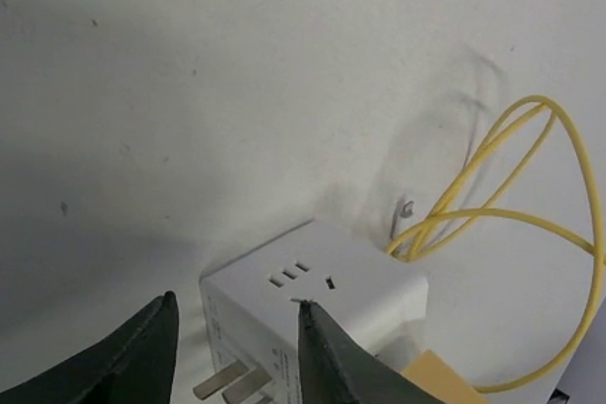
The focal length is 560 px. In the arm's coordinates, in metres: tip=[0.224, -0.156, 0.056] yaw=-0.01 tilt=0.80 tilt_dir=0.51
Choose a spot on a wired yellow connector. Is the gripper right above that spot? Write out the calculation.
Wired yellow connector: pixel (410, 247)
Going straight down, the gripper lands at: (142, 242)
Offset right in the image ~ 0.152 m
Offset up in the image ~ -0.056 m
Image right, in the arm's axes = (cos(yaw), sin(yaw)) = (cos(-0.01), sin(-0.01)) = (1.000, -0.010)
Image up, in the arm's axes = (-sin(yaw), cos(yaw)) = (0.010, 1.000)
Move = offset right * image right + offset up * image up = 0.152 * (1.000, -0.010) + (-0.056) * (0.010, 1.000) = (0.151, -0.058) m
New position = tip + move = (0.224, -0.156) + (0.151, -0.058) = (0.375, -0.214) m
Length of the move = sqrt(0.151**2 + (-0.058)**2) = 0.162 m
Lined up (within 0.02 m)? 0.162 >= 0.02, so no
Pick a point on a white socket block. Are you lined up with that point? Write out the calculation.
White socket block: pixel (376, 296)
Going straight down, the gripper lands at: (142, 242)
Offset right in the image ~ 0.056 m
Offset up in the image ~ -0.018 m
Image right, in the arm's axes = (cos(yaw), sin(yaw)) = (cos(-0.01), sin(-0.01)) = (1.000, -0.010)
Image up, in the arm's axes = (-sin(yaw), cos(yaw)) = (0.010, 1.000)
Move = offset right * image right + offset up * image up = 0.056 * (1.000, -0.010) + (-0.018) * (0.010, 1.000) = (0.056, -0.019) m
New position = tip + move = (0.224, -0.156) + (0.056, -0.019) = (0.280, -0.175) m
Length of the move = sqrt(0.056**2 + (-0.019)**2) = 0.059 m
Lined up (within 0.02 m)? 0.059 >= 0.02, so no
